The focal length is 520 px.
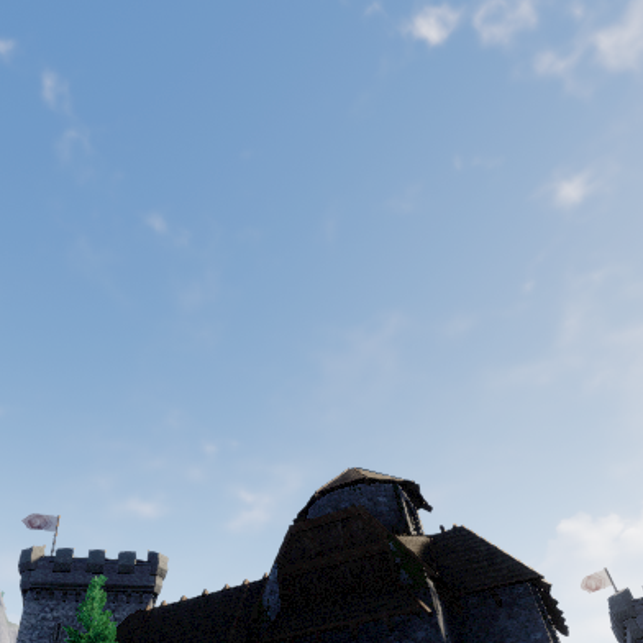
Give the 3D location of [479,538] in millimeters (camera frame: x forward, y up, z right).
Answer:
(21010, -9135, 6153)

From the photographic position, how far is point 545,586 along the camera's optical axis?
17.8 m

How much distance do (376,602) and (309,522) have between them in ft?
13.7

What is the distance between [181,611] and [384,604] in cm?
1276

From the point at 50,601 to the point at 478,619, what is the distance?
34132 mm

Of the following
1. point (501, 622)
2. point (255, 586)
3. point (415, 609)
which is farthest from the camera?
point (255, 586)

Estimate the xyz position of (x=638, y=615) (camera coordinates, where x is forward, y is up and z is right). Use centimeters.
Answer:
(4232, -2409, 2452)

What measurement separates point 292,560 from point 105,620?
1006 cm

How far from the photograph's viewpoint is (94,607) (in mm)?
20873

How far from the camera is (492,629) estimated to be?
17.9 metres

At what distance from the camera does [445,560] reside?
20.6m

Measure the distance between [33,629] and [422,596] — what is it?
33.8 meters

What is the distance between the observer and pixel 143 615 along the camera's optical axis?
80.3 ft

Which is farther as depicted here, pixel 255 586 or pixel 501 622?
pixel 255 586

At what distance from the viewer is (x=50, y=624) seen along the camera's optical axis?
3484 centimetres

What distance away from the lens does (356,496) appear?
2354 cm

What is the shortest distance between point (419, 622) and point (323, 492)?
857 cm

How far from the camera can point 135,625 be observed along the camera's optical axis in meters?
23.9

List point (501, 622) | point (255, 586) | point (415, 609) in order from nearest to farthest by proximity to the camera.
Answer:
point (415, 609)
point (501, 622)
point (255, 586)

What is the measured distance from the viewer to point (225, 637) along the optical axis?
20.7 meters

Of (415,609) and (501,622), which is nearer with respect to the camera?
(415,609)

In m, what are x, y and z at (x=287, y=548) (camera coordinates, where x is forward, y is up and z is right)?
(19.49, -9.27, -1.39)
